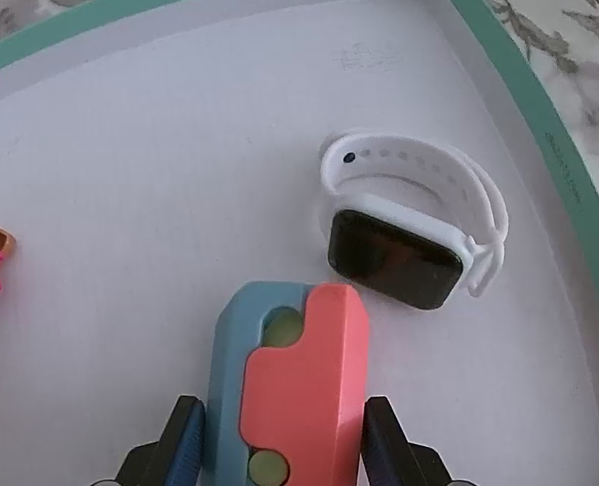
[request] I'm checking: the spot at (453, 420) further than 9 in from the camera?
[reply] no
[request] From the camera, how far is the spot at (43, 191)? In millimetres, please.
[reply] 151
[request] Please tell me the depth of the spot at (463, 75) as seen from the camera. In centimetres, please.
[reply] 17
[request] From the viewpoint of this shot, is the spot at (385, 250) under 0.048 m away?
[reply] no
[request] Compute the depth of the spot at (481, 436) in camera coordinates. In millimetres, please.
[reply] 122
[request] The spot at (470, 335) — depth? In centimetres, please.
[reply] 13
